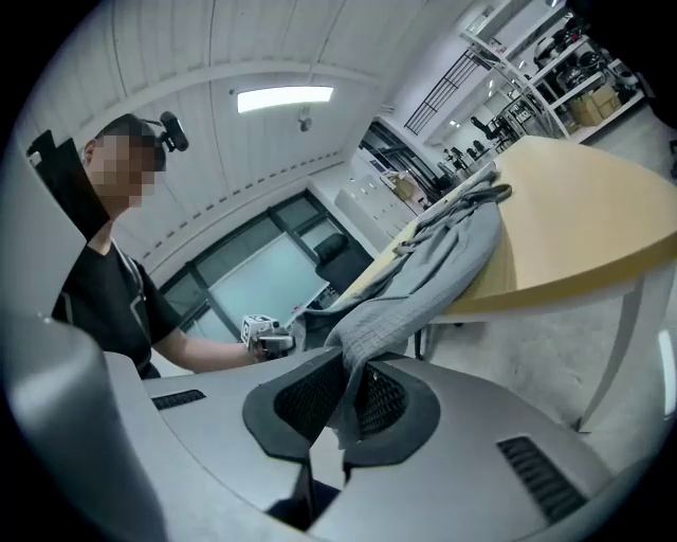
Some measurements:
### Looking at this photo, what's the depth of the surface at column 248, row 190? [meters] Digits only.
2.269

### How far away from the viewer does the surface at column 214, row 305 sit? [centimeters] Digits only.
201.9

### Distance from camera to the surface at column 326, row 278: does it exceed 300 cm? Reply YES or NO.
NO

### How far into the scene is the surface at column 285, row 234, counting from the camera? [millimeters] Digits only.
2788

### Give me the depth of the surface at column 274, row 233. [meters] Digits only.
2.797

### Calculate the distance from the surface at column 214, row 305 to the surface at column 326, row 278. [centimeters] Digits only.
207.1

